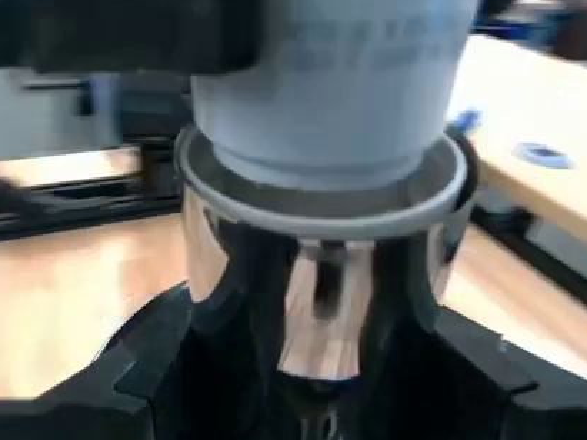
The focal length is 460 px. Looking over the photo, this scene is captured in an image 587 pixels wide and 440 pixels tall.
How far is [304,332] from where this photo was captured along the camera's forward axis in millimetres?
64

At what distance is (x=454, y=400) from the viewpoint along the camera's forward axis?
0.074m

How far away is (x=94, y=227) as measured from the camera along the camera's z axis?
0.499 metres

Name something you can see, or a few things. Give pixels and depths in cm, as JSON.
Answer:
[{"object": "shiny metal socket", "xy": [319, 282], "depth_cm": 6.0}]

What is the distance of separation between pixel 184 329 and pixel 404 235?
4.2 cm

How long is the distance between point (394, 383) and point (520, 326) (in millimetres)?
441

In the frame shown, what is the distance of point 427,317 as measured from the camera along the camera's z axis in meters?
0.071

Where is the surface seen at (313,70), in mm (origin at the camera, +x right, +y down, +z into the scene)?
(2, -15, 49)

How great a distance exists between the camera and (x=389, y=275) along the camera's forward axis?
0.200 ft

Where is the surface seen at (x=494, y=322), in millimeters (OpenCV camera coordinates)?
(194, 99, 459)

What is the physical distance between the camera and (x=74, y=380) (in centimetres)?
6.2

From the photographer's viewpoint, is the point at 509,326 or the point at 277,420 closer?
the point at 277,420

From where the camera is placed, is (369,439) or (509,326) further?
(509,326)

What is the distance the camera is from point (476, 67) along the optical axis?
1.034 metres

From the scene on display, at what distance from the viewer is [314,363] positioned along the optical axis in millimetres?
67

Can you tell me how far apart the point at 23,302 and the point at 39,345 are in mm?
57

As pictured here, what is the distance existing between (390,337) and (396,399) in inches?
0.60

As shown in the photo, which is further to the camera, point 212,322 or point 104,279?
point 104,279
